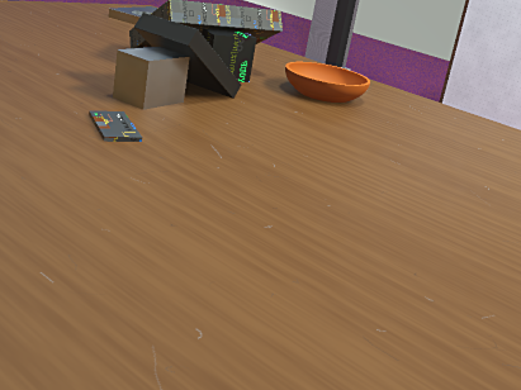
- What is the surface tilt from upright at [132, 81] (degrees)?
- about 0°
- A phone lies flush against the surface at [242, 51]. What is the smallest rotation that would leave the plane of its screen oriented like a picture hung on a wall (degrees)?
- about 0°
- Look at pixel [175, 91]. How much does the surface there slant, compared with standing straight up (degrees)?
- about 0°
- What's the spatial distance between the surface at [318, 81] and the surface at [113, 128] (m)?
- about 0.31 meters
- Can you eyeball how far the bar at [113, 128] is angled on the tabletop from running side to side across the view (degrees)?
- about 66°
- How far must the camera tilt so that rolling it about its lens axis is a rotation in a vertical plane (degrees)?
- about 23°
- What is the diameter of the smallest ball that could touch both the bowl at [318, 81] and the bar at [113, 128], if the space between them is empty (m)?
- about 0.26 meters
